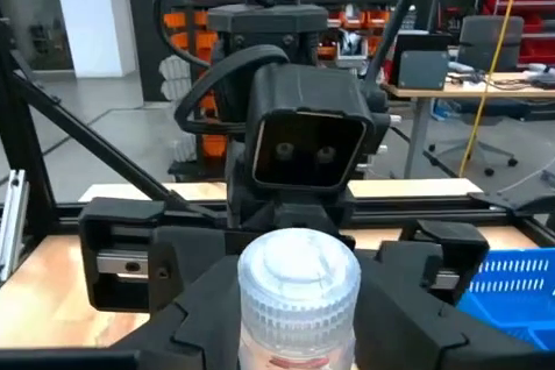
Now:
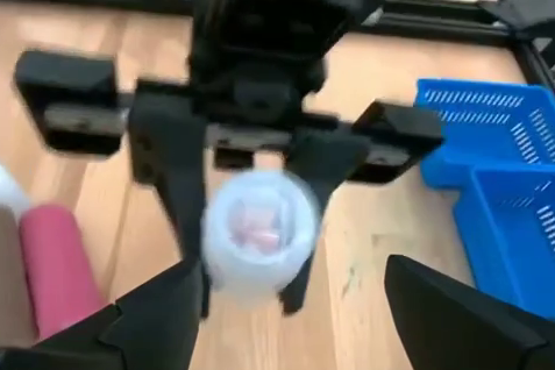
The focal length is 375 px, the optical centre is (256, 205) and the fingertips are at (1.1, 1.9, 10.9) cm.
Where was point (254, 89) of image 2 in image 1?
[291, 208]
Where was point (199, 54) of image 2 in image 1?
[237, 195]
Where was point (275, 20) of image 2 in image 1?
[302, 153]
